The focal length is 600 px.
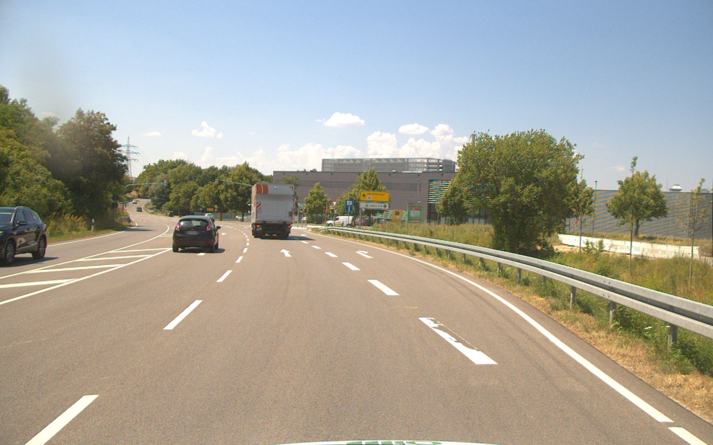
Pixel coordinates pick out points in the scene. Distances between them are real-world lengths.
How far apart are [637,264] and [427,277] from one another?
1446 cm

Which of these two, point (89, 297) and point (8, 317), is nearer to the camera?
point (8, 317)

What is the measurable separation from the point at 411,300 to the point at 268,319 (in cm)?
350

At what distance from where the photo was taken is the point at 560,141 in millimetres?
36426

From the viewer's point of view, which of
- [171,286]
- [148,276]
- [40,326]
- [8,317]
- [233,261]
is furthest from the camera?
[233,261]

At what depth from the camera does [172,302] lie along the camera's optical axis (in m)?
10.6

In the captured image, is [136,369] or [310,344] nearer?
[136,369]

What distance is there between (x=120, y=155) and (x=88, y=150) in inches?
128

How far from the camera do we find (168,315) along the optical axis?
9252mm

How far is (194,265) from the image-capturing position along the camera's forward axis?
61.2 feet

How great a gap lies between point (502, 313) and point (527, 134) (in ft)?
90.1

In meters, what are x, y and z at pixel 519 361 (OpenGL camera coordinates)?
(1.75, -1.51, -6.66)

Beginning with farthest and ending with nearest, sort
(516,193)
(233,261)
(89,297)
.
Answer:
(516,193) > (233,261) > (89,297)

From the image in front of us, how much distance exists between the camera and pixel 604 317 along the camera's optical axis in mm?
8978

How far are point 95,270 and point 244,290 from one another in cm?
618

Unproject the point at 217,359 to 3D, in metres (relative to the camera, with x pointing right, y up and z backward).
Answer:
(-1.57, -1.44, -6.46)

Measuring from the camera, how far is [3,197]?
34.4 meters

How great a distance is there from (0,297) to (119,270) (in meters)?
5.84

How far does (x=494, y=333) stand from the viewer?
831cm

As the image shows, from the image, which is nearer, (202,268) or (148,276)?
(148,276)

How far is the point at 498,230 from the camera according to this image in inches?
1459

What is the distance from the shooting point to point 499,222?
3659cm

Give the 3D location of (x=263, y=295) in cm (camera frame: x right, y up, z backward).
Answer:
(-195, -144, -1182)
